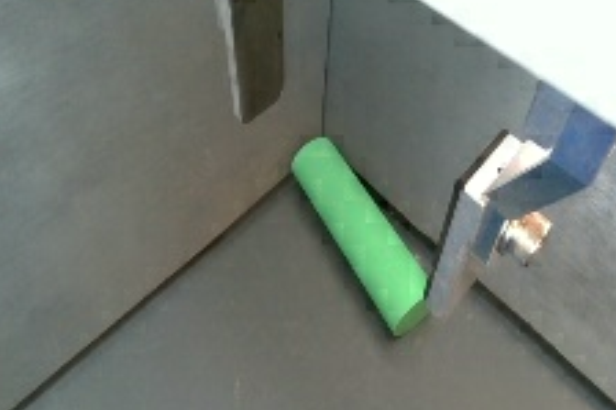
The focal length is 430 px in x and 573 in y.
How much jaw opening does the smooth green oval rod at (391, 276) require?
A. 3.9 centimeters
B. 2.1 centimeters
A. 3.9 centimeters
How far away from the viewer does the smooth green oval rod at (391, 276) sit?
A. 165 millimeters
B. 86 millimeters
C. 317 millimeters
C. 317 millimeters
